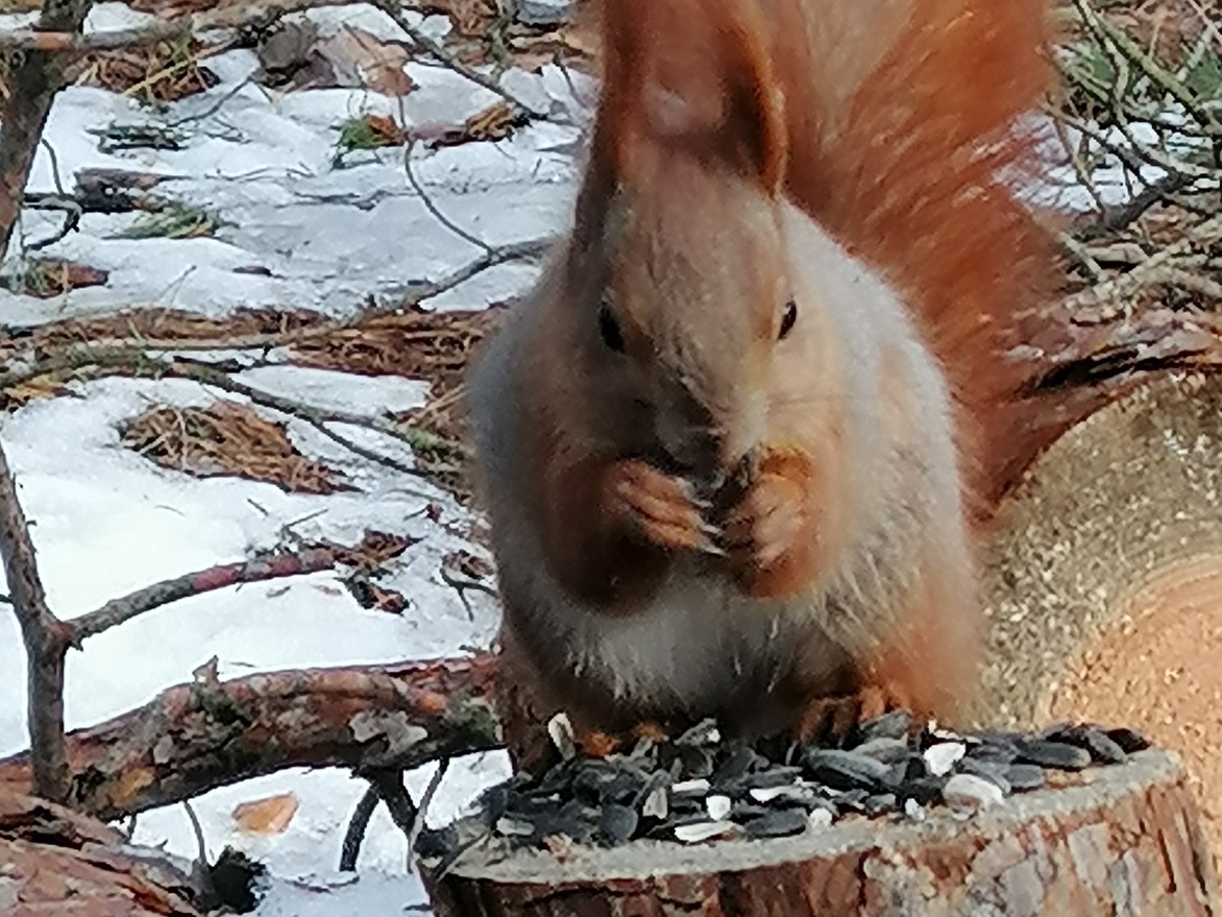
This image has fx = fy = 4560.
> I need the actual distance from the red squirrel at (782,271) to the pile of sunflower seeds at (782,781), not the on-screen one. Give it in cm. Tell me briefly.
Estimated: 11.1 cm.
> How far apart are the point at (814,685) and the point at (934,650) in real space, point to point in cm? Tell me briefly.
Roughly 3.0 cm in a straight line.
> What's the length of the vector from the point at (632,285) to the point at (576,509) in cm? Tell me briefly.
Just about 7.4 cm.
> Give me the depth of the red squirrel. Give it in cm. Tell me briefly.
99.0 cm, roughly.
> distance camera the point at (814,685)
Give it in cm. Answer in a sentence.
That's 107.5 cm.
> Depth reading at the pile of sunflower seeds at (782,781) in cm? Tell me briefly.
Looks like 99.2 cm.
